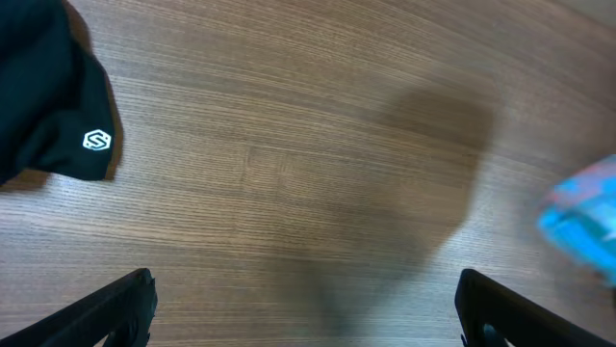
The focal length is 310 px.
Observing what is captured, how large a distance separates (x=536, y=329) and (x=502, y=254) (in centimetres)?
39.9

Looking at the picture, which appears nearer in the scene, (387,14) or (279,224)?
(279,224)

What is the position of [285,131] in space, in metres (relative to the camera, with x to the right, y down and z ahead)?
(-0.023, -0.043, 0.312)

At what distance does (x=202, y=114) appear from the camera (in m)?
0.29

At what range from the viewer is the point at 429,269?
363 mm

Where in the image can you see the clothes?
(587, 217)

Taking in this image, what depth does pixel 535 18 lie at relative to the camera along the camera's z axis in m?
0.42

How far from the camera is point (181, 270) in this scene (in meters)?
0.28

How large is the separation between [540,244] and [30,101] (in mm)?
570

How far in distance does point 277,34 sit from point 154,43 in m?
0.11

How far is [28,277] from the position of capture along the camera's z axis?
24.6 cm

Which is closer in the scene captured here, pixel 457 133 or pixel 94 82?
pixel 94 82

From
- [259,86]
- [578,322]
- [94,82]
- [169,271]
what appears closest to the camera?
[94,82]

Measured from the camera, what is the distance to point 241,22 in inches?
11.76

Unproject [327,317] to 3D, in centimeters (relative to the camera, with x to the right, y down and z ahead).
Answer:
(2.0, 14.9, 32.4)

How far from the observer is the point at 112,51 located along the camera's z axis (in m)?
0.27

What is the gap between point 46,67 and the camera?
0.23 m

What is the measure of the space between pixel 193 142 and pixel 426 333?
33.3 centimetres
